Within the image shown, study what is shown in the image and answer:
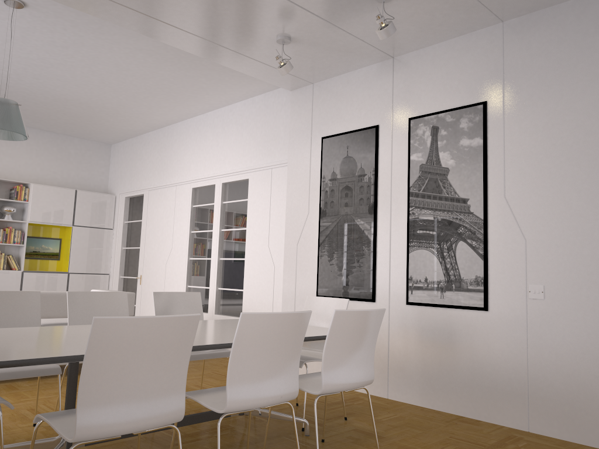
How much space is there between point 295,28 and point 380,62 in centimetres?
110

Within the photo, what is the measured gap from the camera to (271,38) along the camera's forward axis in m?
4.91

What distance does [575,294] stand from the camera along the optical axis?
3794 mm

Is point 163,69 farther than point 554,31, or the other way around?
point 163,69

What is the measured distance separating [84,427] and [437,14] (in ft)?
13.0

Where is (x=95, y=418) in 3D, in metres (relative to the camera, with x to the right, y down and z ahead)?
(-0.78, 0.78, 1.98)

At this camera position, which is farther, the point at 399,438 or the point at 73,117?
the point at 73,117

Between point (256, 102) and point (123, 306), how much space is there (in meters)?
3.75

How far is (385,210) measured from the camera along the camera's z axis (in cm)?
509

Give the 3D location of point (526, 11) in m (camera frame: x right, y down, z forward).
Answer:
(1.86, -1.66, 4.24)

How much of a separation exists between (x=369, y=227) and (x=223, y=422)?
2.31m

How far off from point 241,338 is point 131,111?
6.33 metres

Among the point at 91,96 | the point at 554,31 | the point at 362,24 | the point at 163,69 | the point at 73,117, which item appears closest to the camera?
the point at 554,31

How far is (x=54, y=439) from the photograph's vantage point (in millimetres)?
2804

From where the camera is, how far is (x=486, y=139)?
441 cm

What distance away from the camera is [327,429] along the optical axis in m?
3.77

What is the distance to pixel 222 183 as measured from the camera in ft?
24.2

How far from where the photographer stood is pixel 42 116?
27.4 feet

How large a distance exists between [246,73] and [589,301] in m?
4.02

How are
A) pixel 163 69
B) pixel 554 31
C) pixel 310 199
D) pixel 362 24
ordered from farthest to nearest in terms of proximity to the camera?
1. pixel 163 69
2. pixel 310 199
3. pixel 362 24
4. pixel 554 31

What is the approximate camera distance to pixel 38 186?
8.76 metres

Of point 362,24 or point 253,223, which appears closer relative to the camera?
point 362,24

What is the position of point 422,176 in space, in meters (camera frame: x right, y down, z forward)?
(1.14, -0.34, 4.81)
